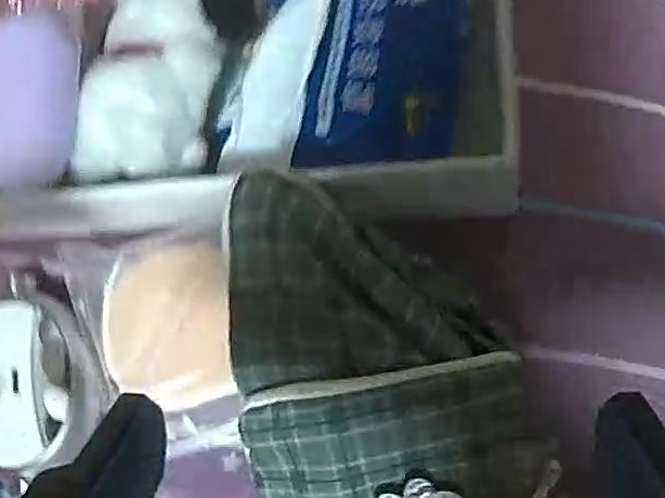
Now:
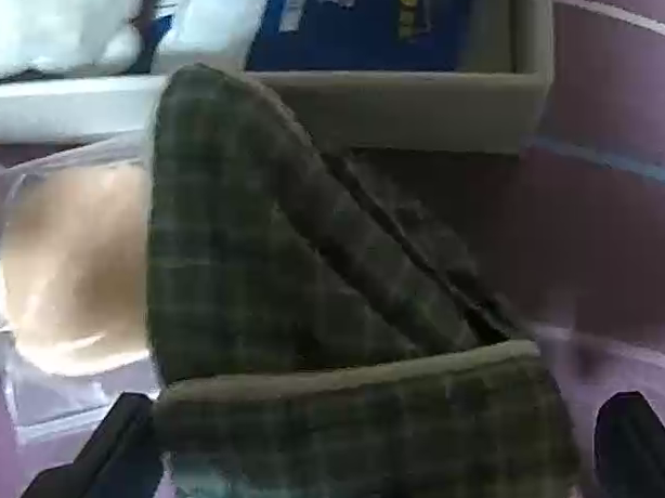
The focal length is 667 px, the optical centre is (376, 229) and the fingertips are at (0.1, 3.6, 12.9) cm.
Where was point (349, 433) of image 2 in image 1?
[376, 419]
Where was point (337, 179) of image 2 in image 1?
[364, 242]
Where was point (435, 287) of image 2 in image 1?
[438, 316]
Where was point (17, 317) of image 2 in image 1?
[122, 366]
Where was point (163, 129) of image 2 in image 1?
[235, 214]
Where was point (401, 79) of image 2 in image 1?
[409, 168]
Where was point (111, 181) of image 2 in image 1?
[195, 255]
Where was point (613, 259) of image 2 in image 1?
[592, 290]
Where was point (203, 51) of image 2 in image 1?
[257, 154]
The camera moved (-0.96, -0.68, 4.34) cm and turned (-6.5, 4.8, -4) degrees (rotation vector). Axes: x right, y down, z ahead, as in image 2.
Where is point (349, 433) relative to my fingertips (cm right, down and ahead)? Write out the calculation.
Match in image 1: (376, 419)
Lens distortion: small
Without the rotation = (376, 419) rotated by (6.5, -4.8, 4) degrees = (310, 338)
Disparity in y = 338 - 433 = -95 px
Pixels from centre = 338 - 229 = 109 px
Depth = (focal length * move down - pixels from centre * move ahead) / disparity = (667 * (-0.68) - 109 * 4.34) / (-95) = (-453.56 - 473.06) / (-95) = -926.62 / (-95) = 9.8 cm
Right of the camera = (x - centre x) * depth / focal length = (349 - 376) * 9.8 / 667 = -0.4 cm
Down from the camera = (y - centre y) * depth / focal length = (433 - 229) * 9.8 / 667 = 3.0 cm
From the fingertips = (right, down, depth) - fingertips = (-0.4, 3.0, 9.8) - (0.1, 3.6, 12.9) = (-0.5, -0.6, -3.1) cm
Is that point where the fingertips would close? maybe
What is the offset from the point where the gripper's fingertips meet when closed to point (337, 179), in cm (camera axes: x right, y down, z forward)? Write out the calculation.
Match in image 1: (364, 242)
Lens distortion: small
Without the rotation = (364, 242) rotated by (6.5, -4.8, 4) degrees = (309, 163)
Disparity in x = 309 - 337 = -28 px
Pixels from centre = 309 - 376 = -67 px
Depth = (focal length * move right - pixels from centre * move ahead) / disparity = (667 * (-0.96) - (-67) * 4.34) / (-28) = (-640.32 - (-290.78)) / (-28) = -349.54 / (-28) = 12.5 cm
Right of the camera = (x - centre x) * depth / focal length = (337 - 376) * 12.5 / 667 = -0.7 cm
Down from the camera = (y - centre y) * depth / focal length = (179 - 229) * 12.5 / 667 = -0.9 cm
From the fingertips = (right, down, depth) - fingertips = (-0.7, -0.9, 12.5) - (0.1, 3.6, 12.9) = (-0.8, -4.5, -0.4) cm
Is that point where the fingertips would close? no
